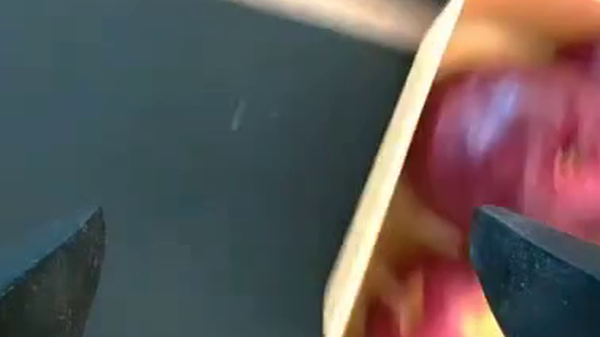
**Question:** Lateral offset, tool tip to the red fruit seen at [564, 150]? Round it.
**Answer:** 0.12 m to the right

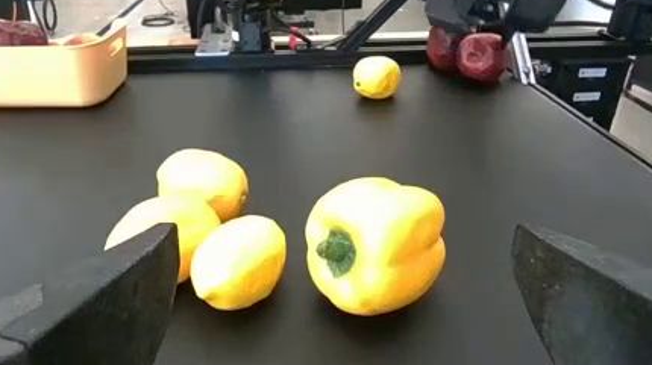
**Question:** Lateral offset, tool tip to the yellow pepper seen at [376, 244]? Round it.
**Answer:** 0.03 m to the right

